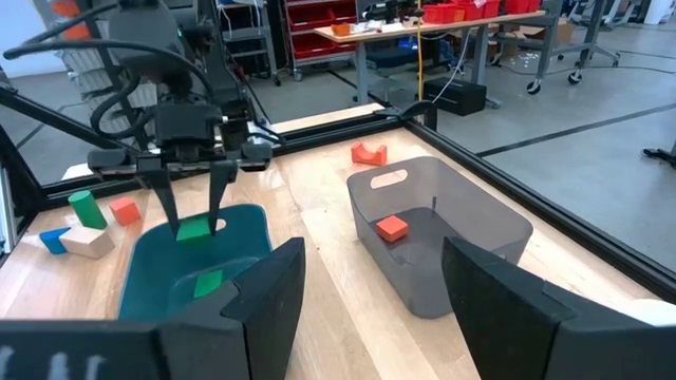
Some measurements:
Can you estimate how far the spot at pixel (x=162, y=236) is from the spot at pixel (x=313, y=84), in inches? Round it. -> 133 inches
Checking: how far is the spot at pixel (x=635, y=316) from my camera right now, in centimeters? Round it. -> Maybe 24 centimeters.
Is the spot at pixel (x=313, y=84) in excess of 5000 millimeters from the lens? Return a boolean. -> false
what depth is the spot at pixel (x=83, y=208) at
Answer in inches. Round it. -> 19 inches.
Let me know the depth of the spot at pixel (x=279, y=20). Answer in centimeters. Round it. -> 345 centimeters.
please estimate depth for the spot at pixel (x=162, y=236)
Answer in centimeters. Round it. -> It's 38 centimeters away.
